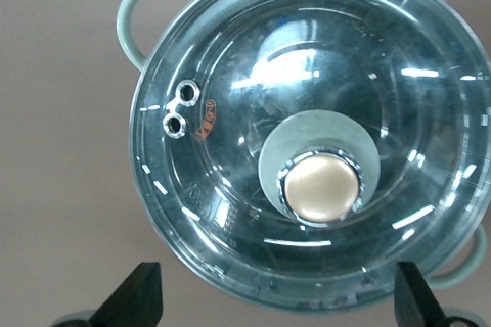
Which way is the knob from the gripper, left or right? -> Right
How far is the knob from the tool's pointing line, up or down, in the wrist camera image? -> Up: 2.6 cm
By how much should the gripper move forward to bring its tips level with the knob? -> About 3.7 cm
